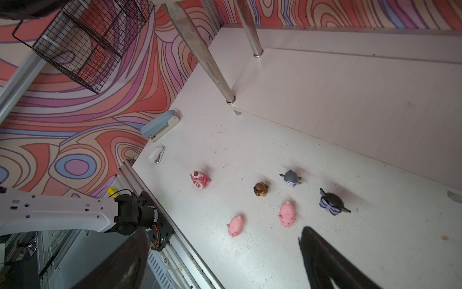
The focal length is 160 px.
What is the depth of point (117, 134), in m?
0.652
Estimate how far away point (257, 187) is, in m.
0.384
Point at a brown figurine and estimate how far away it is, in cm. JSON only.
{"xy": [260, 189], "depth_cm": 38.1}
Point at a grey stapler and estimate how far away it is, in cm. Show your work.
Pixel: (159, 125)
Edge pixels: (145, 136), (176, 114)
Size in pixels = sqrt((176 - 145)**2 + (136 - 114)**2) = 38 px
True size ~ 14.6 cm
Depth = focal length * true size / size in pixels = 160 * 14.6 / 38 = 61.5 cm
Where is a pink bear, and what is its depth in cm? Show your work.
Pixel: (286, 216)
Edge pixels: (284, 225), (290, 203)
Size in pixels = sqrt((290 - 284)**2 + (225 - 203)**2) = 23 px
True size ~ 4.8 cm
Depth = focal length * true size / size in pixels = 160 * 4.8 / 23 = 33.4 cm
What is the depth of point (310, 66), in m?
0.407
